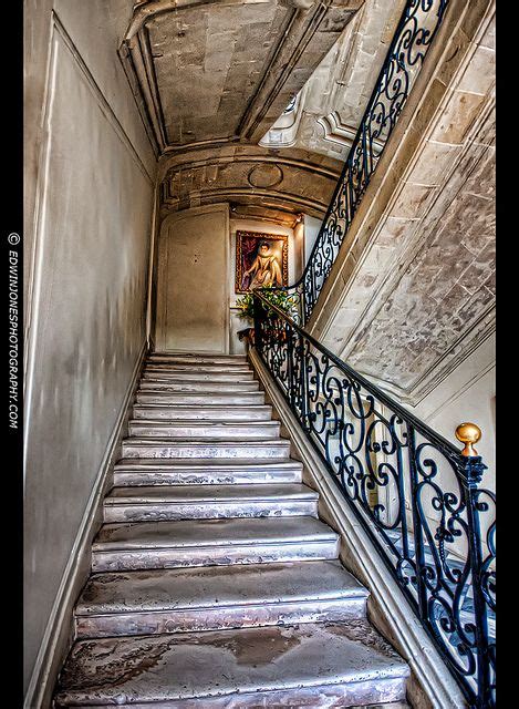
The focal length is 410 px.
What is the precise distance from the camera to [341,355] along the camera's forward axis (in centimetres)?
485

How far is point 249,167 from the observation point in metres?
6.48

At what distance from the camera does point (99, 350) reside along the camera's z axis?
2.34m

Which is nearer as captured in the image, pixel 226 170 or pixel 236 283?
pixel 226 170

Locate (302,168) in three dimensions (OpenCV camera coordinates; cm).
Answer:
(68, -294, 655)

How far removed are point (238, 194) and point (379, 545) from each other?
21.1ft

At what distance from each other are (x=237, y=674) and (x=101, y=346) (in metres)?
1.72

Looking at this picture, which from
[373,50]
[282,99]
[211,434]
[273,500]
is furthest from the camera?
[373,50]

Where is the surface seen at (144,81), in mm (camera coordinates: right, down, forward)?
(-883, -2094, 3170)

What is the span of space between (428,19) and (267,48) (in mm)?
2316

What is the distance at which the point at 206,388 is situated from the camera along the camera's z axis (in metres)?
4.06

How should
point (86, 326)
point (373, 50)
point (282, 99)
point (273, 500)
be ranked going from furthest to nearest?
1. point (373, 50)
2. point (282, 99)
3. point (273, 500)
4. point (86, 326)

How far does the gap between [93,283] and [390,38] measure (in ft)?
14.9

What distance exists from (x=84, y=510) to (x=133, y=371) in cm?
175

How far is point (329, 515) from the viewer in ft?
7.98

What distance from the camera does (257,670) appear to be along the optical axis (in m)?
1.55

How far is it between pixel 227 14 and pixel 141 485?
3246mm

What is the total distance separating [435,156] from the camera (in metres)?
2.90

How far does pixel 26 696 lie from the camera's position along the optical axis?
128 centimetres

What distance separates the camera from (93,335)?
7.23 ft

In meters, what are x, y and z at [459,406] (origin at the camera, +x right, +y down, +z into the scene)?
(2.44, 0.63, 5.03)

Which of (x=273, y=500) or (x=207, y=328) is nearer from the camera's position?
(x=273, y=500)

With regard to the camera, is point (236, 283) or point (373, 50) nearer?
point (373, 50)
